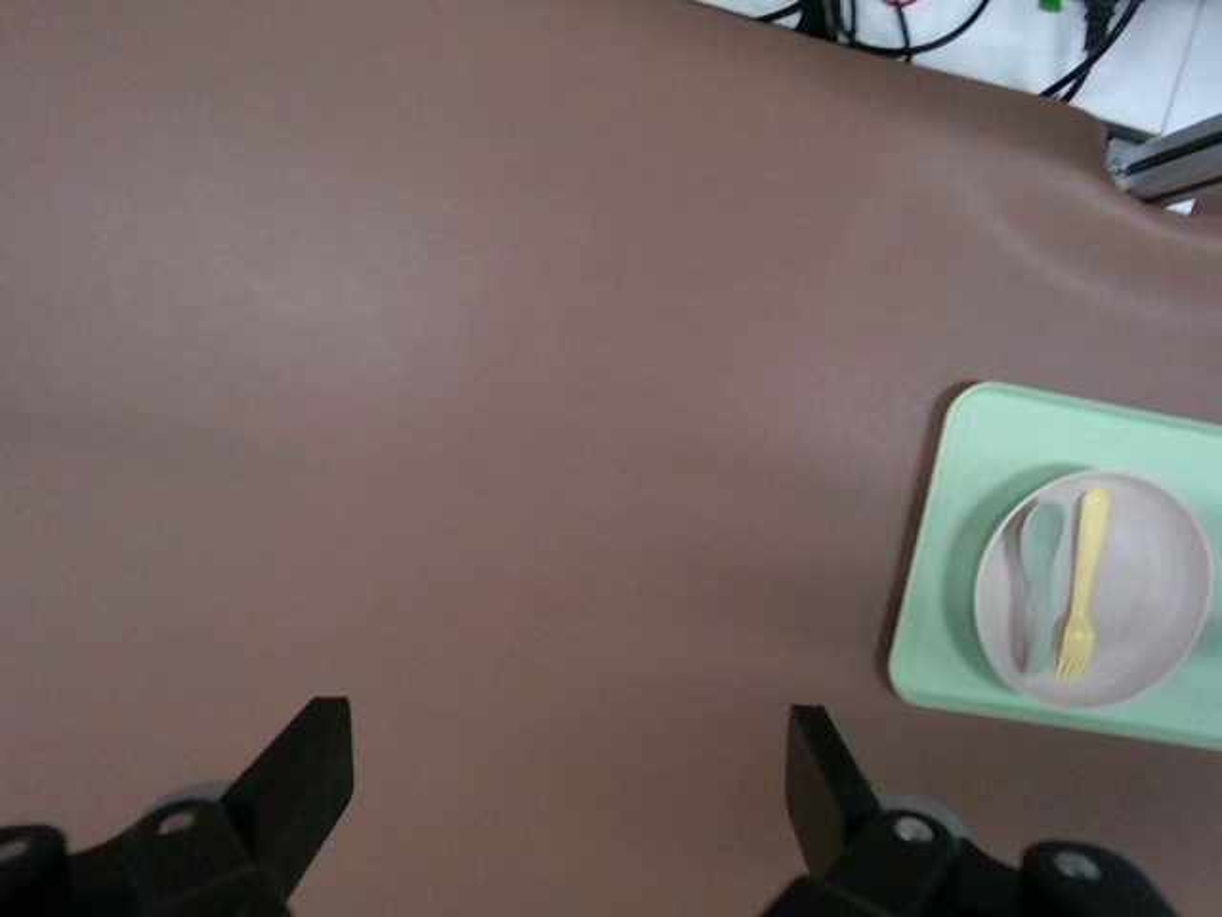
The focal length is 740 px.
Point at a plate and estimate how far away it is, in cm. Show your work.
Position in the image: (1156, 568)
Edges: (1093, 470), (1093, 707)
Apparent size = 707 - 470 = 237 px
True size: about 19.3 cm
Depth = focal length * true size / apparent size = 740 * 19.3 / 237 = 60.3 cm
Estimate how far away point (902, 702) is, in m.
0.61
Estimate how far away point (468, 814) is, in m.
0.59
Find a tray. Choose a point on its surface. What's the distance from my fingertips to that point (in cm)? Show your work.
Where the fingertips would meet: pixel (570, 746), depth: about 16.4 cm
Tray: pixel (1012, 438), depth: about 58.6 cm
Ahead = object depth - fingertip depth = 58.6 - 16.4 = 42.2 cm
Right of the fingertips: about 32.5 cm
Down from the fingertips: about -8.5 cm
Straight-line distance = sqrt(ahead^2 + right^2 + down^2) = sqrt(42.2^2 + 32.5^2 + (-8.5)^2) = 53.9 cm
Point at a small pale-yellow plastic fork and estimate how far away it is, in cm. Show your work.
Position in the image: (1093, 507)
Edges: (1072, 678), (1099, 487)
Apparent size = sqrt((1099 - 1072)^2 + (678 - 487)^2) = 193 px
True size: about 15.7 cm
Depth = focal length * true size / apparent size = 740 * 15.7 / 193 = 60.2 cm
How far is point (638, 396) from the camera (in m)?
0.57
